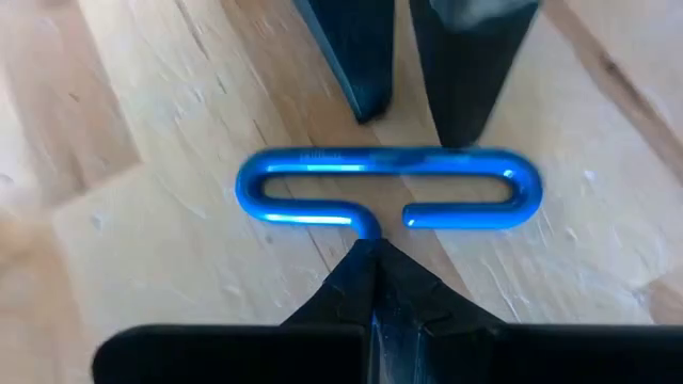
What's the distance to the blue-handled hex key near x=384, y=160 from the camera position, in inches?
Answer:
4.7
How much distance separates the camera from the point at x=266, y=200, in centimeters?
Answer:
12.5
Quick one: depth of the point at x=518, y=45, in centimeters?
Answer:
7.8
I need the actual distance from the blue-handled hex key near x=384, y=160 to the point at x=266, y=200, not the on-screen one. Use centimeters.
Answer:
4.5
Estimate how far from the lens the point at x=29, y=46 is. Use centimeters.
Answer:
15.7
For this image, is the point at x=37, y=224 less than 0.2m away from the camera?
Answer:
Yep
